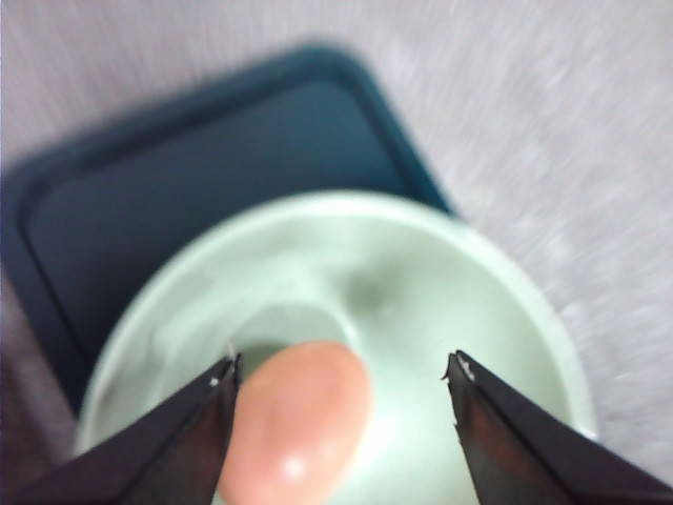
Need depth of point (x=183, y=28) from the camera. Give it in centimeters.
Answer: 21.9
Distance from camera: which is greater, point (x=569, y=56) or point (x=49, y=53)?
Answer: point (x=569, y=56)
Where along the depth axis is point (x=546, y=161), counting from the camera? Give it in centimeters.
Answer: 23.4
